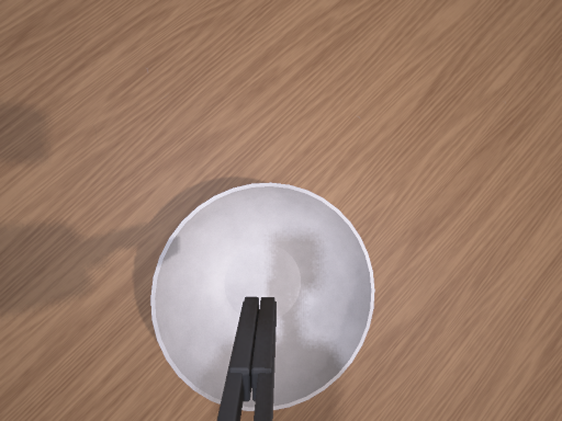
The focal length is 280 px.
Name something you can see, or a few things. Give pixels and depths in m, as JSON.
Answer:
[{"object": "bowl", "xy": [263, 261], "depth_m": 0.281}]

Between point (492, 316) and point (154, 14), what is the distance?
486 millimetres

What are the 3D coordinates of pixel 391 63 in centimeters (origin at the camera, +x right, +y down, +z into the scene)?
(12.5, -16.8, 32.3)

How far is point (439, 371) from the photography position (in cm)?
31.0

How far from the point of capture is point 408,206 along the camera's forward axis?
0.316 m

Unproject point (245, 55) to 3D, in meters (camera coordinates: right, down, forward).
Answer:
(-0.037, -0.161, 0.294)

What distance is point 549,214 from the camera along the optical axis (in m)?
0.348

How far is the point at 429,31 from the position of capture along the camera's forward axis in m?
0.334

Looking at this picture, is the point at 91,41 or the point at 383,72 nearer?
the point at 91,41

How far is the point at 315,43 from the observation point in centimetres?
30.9

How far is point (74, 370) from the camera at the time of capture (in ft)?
0.822

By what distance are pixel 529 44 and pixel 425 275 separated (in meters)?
0.324

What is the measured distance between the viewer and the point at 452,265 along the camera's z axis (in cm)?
32.1

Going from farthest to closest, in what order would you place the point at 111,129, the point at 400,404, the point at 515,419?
the point at 515,419 > the point at 400,404 > the point at 111,129

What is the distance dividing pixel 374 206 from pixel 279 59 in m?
0.187

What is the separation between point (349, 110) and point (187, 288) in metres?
0.246

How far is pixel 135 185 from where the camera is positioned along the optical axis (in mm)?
268

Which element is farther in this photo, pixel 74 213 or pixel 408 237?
pixel 408 237
